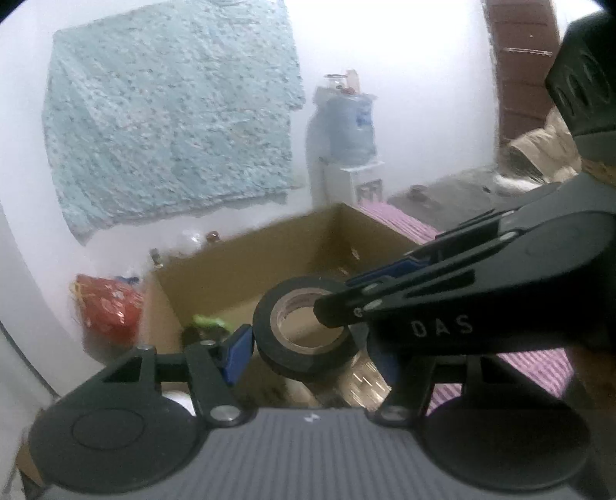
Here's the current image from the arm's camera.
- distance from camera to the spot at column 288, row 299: 0.20 m
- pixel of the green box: green box not found
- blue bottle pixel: column 347, row 127
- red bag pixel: column 108, row 304
